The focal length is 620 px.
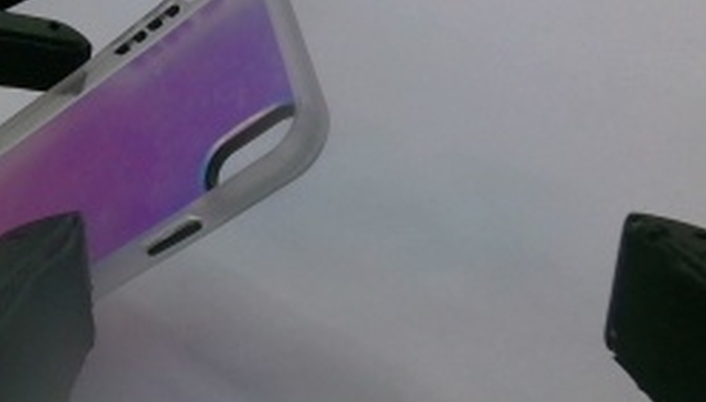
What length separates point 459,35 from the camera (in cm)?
35.1

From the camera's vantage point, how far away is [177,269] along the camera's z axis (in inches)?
9.55

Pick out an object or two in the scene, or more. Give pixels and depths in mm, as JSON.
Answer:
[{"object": "case", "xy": [129, 146], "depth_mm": 163}]

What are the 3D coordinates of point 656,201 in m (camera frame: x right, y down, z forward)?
(0.116, 0.000, 0.249)

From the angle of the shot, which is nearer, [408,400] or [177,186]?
[177,186]

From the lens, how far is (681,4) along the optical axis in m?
0.351

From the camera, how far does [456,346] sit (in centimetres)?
20.9

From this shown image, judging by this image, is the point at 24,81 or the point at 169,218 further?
the point at 24,81

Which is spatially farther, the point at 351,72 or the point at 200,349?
the point at 351,72

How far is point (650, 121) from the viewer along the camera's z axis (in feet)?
0.931

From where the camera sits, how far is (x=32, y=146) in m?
0.183

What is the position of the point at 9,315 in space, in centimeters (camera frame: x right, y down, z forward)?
(-3.7, 1.2, 6.3)

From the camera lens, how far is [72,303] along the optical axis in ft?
0.258

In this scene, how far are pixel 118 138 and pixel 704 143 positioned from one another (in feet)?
0.767

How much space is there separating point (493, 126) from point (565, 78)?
0.051 meters

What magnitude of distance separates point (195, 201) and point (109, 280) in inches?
1.20

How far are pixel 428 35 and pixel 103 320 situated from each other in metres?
0.233

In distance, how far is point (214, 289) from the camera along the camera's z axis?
23.4cm
